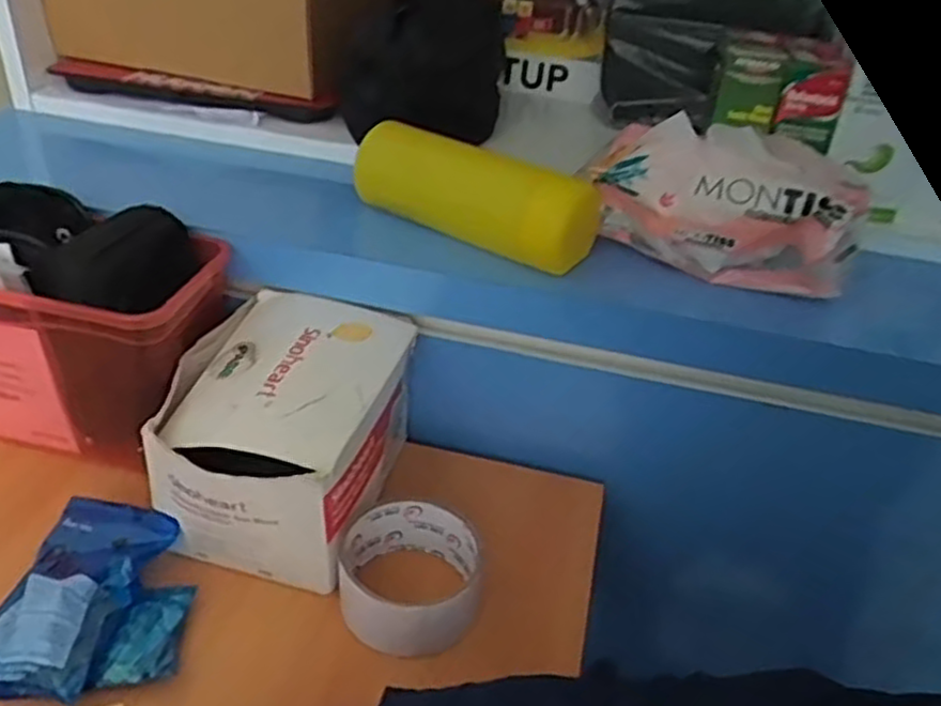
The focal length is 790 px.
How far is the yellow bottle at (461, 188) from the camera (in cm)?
56.6
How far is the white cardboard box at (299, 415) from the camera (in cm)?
51.0
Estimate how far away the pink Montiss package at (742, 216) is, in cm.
54.3
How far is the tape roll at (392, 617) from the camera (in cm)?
46.8
